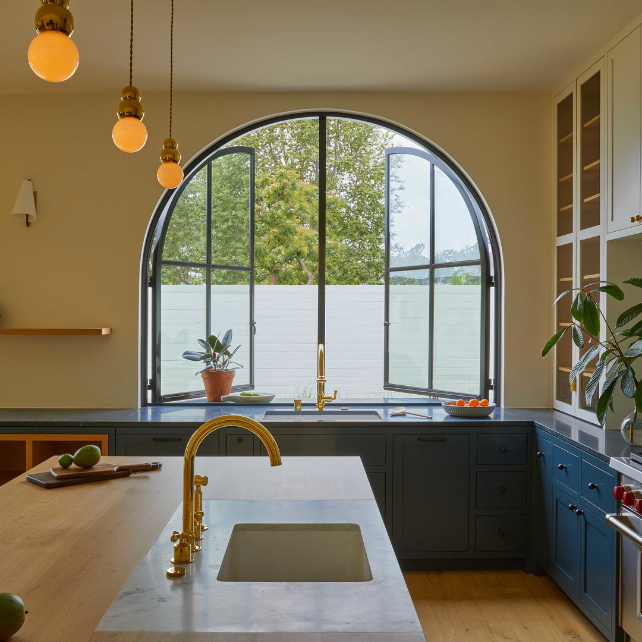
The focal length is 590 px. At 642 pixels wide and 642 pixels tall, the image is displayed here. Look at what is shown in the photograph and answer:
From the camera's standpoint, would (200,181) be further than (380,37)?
Yes

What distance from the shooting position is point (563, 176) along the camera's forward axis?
3.64 metres

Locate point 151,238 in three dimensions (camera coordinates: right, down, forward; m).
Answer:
(-1.13, -0.55, 3.92)

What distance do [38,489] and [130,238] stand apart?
2.16m

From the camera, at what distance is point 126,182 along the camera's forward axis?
3787 mm

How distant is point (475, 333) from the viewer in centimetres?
391

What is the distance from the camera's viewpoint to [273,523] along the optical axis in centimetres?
160

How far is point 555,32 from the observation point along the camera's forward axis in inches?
116

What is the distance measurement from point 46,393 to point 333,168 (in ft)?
22.1

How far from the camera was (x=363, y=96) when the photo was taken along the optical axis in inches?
150

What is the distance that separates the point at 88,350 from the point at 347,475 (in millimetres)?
2346

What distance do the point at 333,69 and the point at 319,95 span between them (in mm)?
384

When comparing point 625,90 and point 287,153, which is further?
point 287,153

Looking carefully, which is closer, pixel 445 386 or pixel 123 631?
pixel 123 631

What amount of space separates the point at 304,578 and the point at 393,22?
98.6 inches

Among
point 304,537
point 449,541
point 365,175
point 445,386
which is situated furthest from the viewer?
point 365,175

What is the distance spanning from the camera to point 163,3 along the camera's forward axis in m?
2.66

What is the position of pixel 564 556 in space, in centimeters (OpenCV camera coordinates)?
(120, 116, 290)

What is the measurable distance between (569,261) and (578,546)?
163 centimetres

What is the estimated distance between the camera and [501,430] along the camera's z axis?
334 cm

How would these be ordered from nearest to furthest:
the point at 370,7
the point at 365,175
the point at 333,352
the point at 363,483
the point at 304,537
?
the point at 304,537 → the point at 363,483 → the point at 370,7 → the point at 333,352 → the point at 365,175

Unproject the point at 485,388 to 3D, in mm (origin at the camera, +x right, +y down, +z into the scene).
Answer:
(1093, 447, 3900)

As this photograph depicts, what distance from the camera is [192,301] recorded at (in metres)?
3.98
